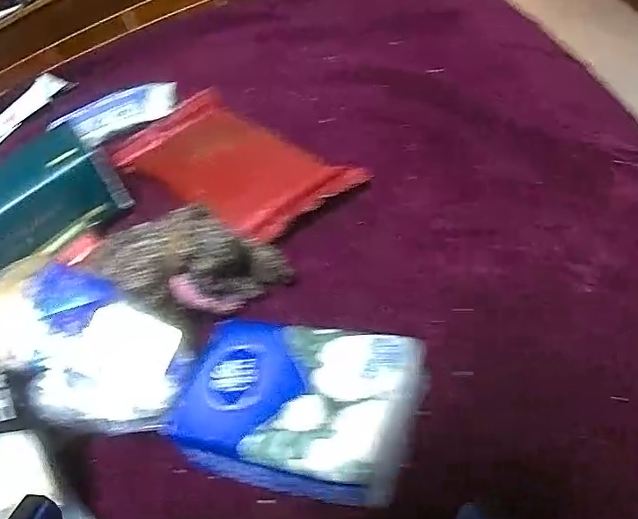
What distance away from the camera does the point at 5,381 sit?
0.18m

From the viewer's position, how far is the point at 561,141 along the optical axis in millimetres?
274

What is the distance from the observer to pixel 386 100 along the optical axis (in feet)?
1.16

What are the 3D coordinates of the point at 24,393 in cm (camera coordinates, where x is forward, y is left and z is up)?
(17.6, 11.0, -4.7)

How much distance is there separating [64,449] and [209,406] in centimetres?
8.2

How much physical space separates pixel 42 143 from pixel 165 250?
0.19 metres

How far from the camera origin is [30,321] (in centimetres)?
18.2

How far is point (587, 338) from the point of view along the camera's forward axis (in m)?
0.18

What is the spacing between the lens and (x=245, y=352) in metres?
0.19

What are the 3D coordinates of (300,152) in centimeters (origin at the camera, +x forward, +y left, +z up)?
(29.2, 0.9, 5.8)

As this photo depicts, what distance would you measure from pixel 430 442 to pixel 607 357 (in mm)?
74

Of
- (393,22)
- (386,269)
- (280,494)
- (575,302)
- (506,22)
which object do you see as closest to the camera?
(280,494)

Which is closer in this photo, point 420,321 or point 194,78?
point 420,321

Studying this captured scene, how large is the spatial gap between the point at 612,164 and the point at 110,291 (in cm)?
24.5

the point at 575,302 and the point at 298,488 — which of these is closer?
the point at 298,488

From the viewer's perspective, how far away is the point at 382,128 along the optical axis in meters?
0.33

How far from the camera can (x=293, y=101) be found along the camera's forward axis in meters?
0.39

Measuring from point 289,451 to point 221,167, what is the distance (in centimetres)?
18.4

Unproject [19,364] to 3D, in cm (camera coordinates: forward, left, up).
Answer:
(17.8, 11.1, -3.6)

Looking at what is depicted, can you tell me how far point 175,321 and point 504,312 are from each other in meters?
0.13

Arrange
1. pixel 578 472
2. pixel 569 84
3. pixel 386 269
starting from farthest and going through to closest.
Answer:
pixel 569 84
pixel 386 269
pixel 578 472

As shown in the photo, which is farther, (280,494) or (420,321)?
(420,321)

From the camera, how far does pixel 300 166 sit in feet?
0.93
